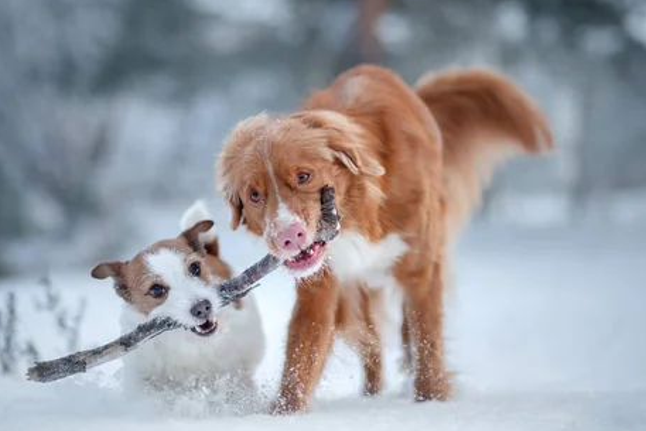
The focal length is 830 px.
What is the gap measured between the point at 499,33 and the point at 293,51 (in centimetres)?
313

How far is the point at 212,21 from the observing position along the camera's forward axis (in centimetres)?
1265

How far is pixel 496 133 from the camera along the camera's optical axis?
4.81m

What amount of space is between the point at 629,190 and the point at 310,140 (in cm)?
1245

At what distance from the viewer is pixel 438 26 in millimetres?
12226

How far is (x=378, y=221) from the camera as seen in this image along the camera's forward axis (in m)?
3.68

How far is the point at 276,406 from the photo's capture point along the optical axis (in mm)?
3652

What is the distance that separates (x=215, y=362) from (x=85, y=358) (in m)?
0.79

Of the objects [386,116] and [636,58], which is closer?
[386,116]

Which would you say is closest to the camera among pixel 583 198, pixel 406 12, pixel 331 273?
pixel 331 273

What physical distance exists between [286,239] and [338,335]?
1.05 m

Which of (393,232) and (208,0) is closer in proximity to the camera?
(393,232)

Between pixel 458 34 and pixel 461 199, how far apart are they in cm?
810

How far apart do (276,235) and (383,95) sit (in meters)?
1.16

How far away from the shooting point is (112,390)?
3954 millimetres

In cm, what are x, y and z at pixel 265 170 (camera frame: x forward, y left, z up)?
(329, 23, 18)

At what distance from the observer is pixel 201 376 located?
3894 mm

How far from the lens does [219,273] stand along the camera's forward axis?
4.04 metres

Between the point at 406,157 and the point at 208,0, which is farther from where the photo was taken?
the point at 208,0

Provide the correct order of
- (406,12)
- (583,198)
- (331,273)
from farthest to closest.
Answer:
(583,198) → (406,12) → (331,273)

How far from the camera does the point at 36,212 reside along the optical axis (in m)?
11.5

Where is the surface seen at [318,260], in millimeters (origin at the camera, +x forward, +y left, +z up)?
(3359, 17, -183)

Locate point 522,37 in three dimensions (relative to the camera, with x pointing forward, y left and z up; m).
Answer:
(12.52, -3.00, 2.68)
